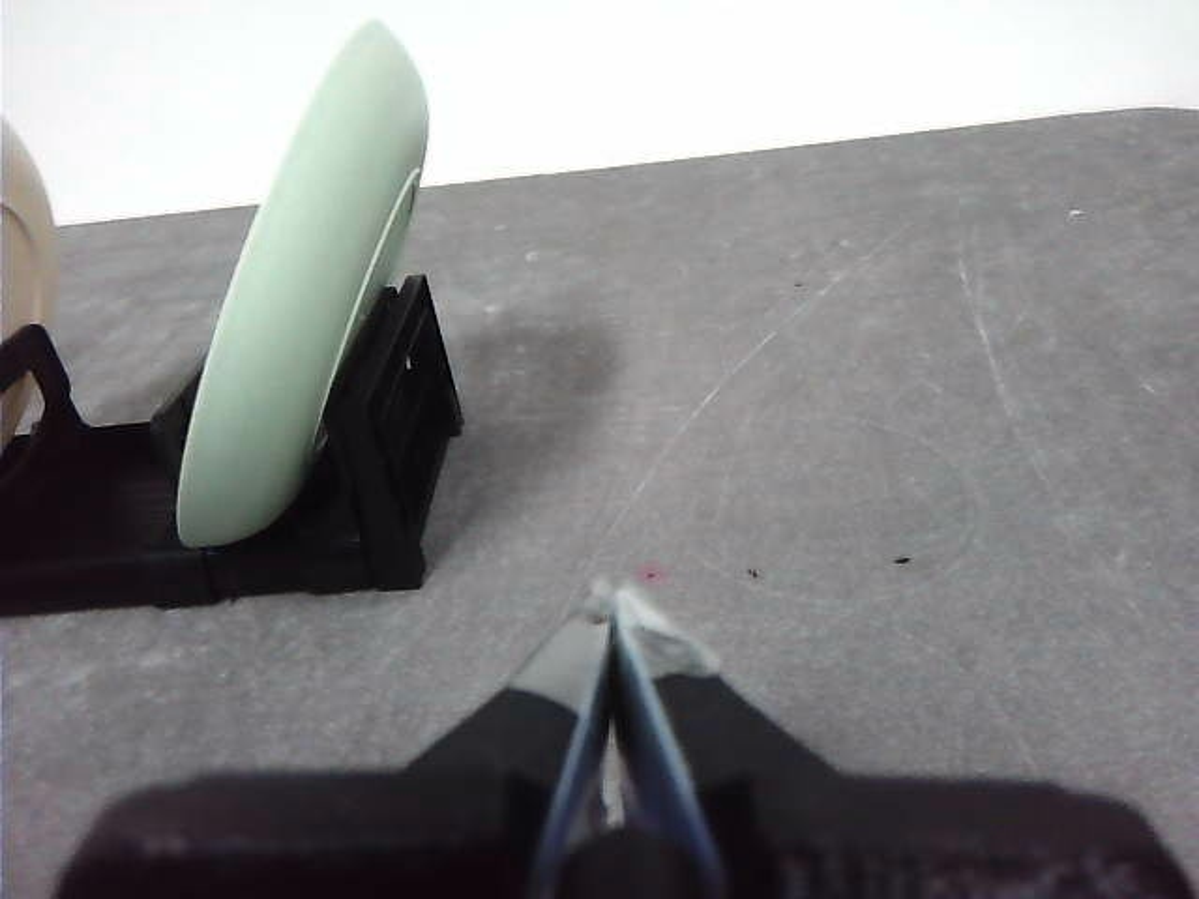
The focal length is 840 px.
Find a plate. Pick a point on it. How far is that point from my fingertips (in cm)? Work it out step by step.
Where the fingertips would meet: pixel (613, 609), depth: about 13.4 cm
Plate: pixel (330, 223), depth: about 23.4 cm
Forward = object depth - fingertip depth = 23.4 - 13.4 = 10.0 cm
Right of the fingertips: about -7.8 cm
Down from the fingertips: about -8.8 cm
Total distance = sqrt(forward^2 + right^2 + down^2) = sqrt(10.0^2 + (-7.8)^2 + (-8.8)^2) = 15.4 cm
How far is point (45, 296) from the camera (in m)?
0.38
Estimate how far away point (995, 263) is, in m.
0.49
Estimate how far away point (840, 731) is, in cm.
24.4
